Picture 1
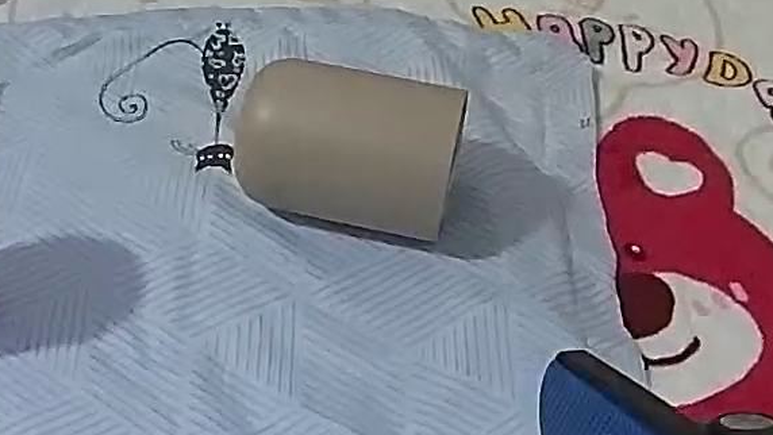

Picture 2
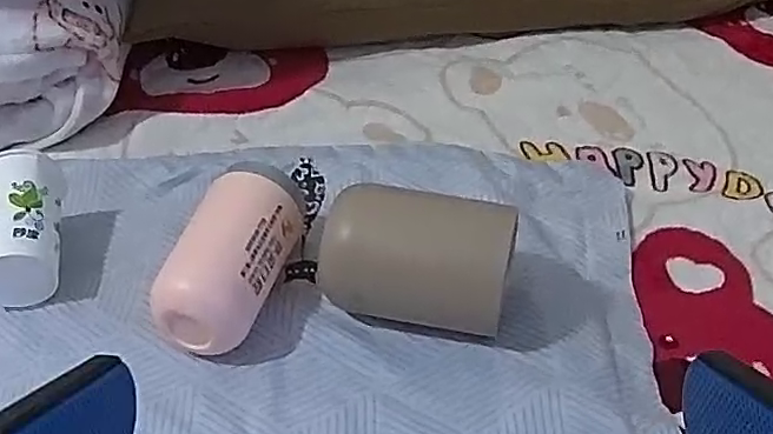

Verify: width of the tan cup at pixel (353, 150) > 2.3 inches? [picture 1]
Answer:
Yes.
